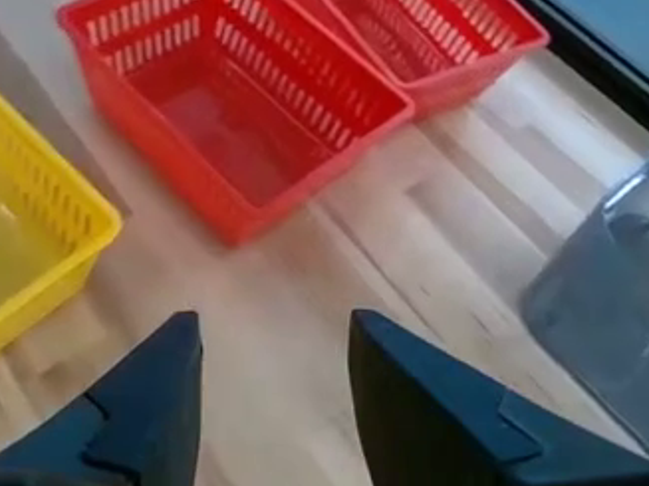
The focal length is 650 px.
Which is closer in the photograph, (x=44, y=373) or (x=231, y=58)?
(x=44, y=373)

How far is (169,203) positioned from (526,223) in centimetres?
20.1

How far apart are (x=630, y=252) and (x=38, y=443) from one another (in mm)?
377

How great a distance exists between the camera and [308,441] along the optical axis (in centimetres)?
28.3

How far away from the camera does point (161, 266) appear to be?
0.30 meters

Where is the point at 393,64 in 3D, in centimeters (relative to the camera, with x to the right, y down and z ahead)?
(4.3, -11.6, 42.7)

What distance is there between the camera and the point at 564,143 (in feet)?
1.41

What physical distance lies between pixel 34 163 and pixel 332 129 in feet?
0.54

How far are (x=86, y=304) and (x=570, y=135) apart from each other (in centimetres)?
31.7

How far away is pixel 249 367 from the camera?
292mm

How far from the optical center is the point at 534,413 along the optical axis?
75mm

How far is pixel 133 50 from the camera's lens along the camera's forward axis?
35.0 centimetres

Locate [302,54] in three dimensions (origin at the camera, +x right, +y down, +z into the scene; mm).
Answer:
(-13, -103, 352)

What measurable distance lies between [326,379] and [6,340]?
0.466 feet

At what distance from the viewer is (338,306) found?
1.056ft

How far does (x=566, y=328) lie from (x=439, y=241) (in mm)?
75

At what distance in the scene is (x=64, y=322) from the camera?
0.28m

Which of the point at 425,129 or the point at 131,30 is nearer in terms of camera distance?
the point at 131,30

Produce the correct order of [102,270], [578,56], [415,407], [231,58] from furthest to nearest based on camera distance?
[578,56] → [231,58] → [102,270] → [415,407]

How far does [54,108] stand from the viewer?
336 mm

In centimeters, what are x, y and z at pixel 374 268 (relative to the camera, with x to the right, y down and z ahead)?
(2.4, 1.3, 33.9)

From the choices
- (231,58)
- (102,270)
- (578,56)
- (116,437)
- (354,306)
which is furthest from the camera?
(578,56)
